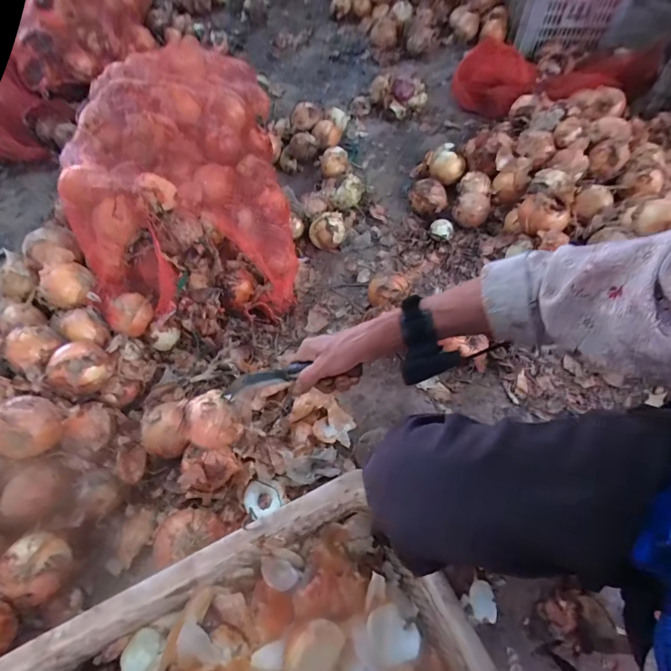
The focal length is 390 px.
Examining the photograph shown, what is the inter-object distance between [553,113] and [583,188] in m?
0.289

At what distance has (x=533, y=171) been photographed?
98.2cm

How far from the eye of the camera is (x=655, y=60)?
4.090 feet

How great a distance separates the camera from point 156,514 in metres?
0.680

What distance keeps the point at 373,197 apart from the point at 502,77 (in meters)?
0.643

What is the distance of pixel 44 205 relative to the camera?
3.638ft

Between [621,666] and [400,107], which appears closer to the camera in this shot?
[621,666]

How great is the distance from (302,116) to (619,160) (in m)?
0.826

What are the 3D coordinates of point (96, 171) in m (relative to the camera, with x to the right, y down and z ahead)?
(-0.460, -0.315, 0.756)

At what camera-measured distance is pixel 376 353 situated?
1.523 feet

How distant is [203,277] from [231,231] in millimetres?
110

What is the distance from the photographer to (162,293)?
30.42 inches

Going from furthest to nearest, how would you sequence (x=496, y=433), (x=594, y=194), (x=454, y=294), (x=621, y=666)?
(x=594, y=194), (x=621, y=666), (x=454, y=294), (x=496, y=433)

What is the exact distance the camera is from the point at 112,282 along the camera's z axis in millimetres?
802

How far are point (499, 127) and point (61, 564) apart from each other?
1339mm

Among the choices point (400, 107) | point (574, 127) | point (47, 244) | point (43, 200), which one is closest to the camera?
point (47, 244)

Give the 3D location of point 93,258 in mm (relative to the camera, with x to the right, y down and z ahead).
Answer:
(-488, -155, 793)

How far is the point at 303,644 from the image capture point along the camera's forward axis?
0.472 m

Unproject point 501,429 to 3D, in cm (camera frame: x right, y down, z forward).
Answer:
(13.6, 7.7, 32.2)

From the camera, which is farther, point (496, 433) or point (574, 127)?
point (574, 127)

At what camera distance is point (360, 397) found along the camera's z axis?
2.609ft

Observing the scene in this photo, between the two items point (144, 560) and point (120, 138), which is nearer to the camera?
point (144, 560)

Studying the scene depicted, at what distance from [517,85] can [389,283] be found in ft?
3.321
